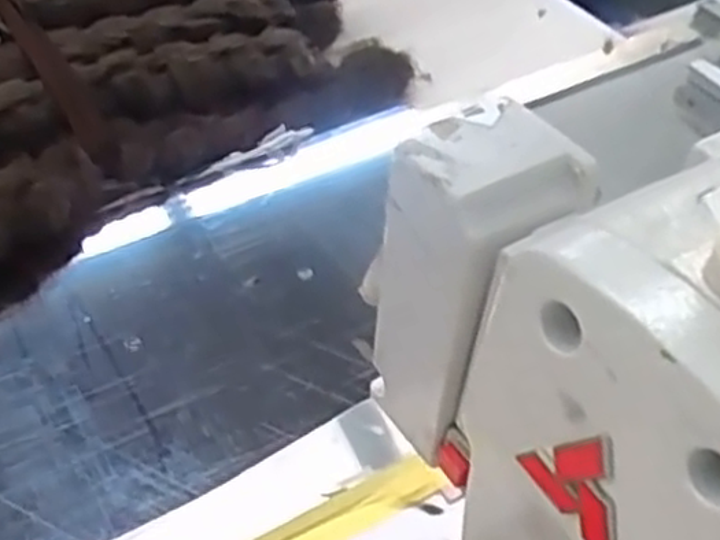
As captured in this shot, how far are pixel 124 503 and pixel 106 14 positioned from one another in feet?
1.20

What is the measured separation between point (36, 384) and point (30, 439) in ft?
0.14

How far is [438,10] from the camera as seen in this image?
0.89 metres

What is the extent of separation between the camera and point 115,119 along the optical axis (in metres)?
0.61

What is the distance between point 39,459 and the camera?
46.8 cm

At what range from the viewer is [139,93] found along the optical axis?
0.62m

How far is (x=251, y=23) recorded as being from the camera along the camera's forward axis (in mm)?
679

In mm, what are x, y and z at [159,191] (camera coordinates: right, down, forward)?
(-144, -57, 639)

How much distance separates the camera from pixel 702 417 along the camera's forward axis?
0.20m

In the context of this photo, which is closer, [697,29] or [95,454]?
[95,454]

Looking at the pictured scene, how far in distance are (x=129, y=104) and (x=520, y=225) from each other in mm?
422

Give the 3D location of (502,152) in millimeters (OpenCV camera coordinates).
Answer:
(41, -34, 271)

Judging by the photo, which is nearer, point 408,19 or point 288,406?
point 288,406

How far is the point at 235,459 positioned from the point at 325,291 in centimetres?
13.5

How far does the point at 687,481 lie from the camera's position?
21.5 cm

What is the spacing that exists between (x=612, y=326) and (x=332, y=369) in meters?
0.32

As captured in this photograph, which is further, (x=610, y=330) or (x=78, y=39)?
(x=78, y=39)

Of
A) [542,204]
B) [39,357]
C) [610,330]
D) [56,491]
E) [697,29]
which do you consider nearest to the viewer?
[610,330]

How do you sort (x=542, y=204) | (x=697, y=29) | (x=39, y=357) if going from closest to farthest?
(x=542, y=204)
(x=39, y=357)
(x=697, y=29)

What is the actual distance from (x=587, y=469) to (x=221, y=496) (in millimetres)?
271

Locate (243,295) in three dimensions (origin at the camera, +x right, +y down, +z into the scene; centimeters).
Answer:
(-7.5, 1.6, 57.0)

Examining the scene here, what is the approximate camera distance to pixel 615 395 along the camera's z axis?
0.23 m

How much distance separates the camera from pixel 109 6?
64.0 centimetres
